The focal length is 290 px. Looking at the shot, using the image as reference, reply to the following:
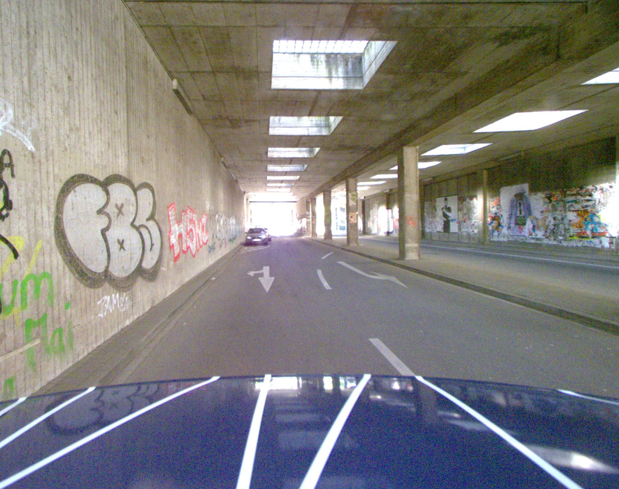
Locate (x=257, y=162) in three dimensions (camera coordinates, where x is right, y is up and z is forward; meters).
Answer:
(-2.85, 4.32, 15.00)

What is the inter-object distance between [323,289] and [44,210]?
6.06 m

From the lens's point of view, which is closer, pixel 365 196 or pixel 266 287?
pixel 266 287

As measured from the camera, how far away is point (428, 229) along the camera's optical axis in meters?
25.9

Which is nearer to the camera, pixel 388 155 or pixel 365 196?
pixel 388 155

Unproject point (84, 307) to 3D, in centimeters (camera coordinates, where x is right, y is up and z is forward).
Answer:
(-262, -74, 310)

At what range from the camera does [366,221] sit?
134ft

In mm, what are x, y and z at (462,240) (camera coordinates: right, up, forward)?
(10177, 327, 21827)

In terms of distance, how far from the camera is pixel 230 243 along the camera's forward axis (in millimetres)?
17252

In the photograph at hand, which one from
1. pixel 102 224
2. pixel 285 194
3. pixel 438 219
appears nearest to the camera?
pixel 102 224

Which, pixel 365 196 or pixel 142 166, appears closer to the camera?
pixel 142 166

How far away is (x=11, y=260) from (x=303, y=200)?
36727mm

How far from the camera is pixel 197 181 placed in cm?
880

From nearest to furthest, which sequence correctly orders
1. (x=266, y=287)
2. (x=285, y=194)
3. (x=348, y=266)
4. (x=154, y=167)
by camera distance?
(x=154, y=167)
(x=266, y=287)
(x=348, y=266)
(x=285, y=194)

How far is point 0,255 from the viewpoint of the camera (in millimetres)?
2030

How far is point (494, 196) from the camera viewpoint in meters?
18.7

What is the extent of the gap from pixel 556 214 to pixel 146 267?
17.5 meters

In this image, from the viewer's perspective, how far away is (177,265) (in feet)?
21.9

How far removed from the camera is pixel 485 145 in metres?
13.8

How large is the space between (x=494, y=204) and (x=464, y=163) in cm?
300

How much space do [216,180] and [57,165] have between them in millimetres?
9981

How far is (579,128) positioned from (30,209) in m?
16.2

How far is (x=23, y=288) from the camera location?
2.26 metres
